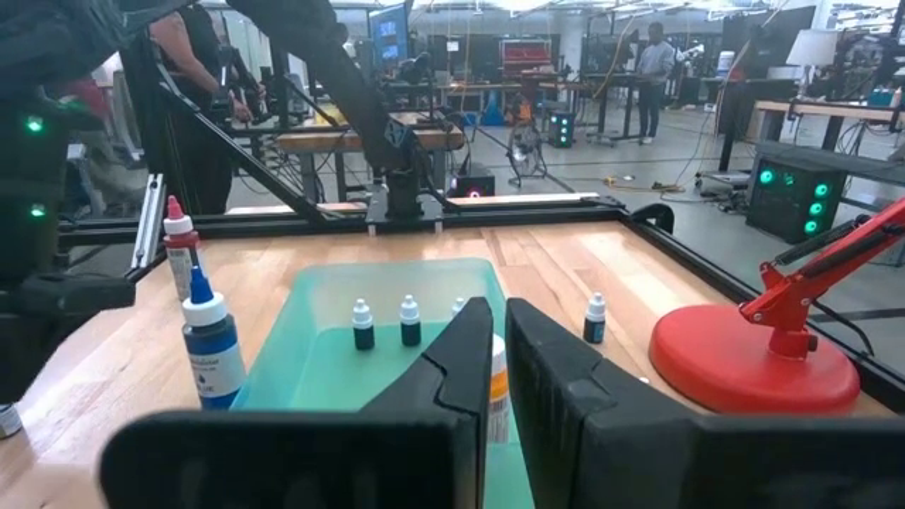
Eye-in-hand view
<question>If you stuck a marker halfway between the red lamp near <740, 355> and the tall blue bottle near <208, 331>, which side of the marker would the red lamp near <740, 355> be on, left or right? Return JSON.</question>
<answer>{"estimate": "right"}</answer>
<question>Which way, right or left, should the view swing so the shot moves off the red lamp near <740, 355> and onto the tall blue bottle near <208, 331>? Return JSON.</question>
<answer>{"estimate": "left"}</answer>
